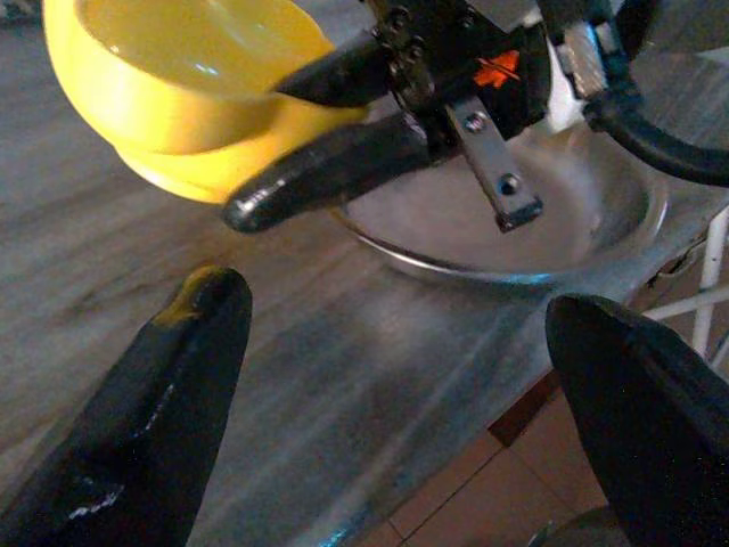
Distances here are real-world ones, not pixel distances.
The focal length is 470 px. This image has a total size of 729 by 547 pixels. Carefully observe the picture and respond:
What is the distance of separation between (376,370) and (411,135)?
8.0cm

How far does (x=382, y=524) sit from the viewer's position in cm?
13.1

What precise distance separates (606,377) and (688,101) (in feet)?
1.219

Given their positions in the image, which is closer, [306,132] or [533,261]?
[306,132]

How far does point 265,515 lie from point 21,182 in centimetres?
18.9

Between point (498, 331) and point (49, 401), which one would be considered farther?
point (498, 331)

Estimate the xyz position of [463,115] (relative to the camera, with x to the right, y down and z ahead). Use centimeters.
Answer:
(2.9, -4.9, 14.4)

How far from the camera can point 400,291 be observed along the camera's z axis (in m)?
0.187

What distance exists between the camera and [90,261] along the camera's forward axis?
182 mm

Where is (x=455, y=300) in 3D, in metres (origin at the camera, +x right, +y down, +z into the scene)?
(0.034, 0.011, 0.186)

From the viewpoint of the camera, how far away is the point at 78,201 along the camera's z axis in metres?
0.205

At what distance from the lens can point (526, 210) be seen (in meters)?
0.144

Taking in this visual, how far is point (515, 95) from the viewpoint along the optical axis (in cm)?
14.8

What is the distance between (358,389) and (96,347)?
90 millimetres

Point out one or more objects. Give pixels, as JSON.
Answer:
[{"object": "shallow steel bowl", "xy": [547, 218]}]

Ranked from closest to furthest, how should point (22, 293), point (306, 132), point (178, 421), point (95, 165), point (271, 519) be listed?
1. point (178, 421)
2. point (271, 519)
3. point (306, 132)
4. point (22, 293)
5. point (95, 165)

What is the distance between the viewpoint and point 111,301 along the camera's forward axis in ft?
0.555

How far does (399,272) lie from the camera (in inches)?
7.60
